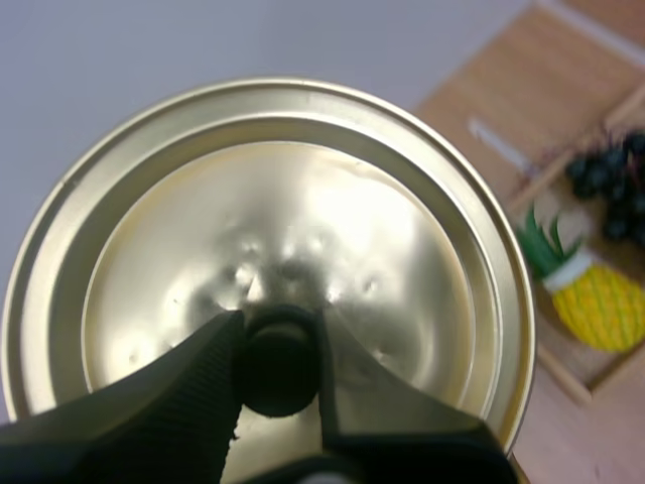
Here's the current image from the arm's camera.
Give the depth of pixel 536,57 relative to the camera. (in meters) 0.423 meters.
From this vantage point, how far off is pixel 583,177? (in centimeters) Around 34.0 centimeters.
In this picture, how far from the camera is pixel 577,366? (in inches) About 12.8 inches.
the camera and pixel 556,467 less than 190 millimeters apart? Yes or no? no
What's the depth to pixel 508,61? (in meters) I'd estimate 0.430 meters.
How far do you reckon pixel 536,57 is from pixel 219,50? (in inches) Best guess: 14.5 inches.
